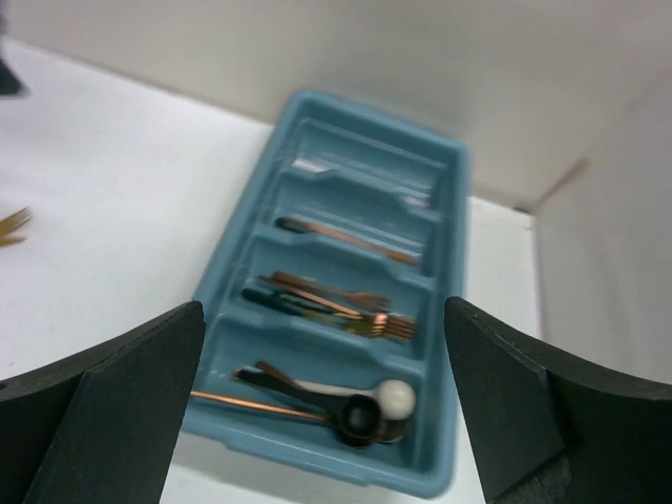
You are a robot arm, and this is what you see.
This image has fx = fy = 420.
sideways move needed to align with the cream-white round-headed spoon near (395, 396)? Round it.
Looks like 7 cm right.
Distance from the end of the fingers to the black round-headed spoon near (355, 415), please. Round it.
That's about 34 cm.
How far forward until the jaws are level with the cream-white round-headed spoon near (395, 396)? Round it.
The cream-white round-headed spoon near (395, 396) is 9 cm ahead.
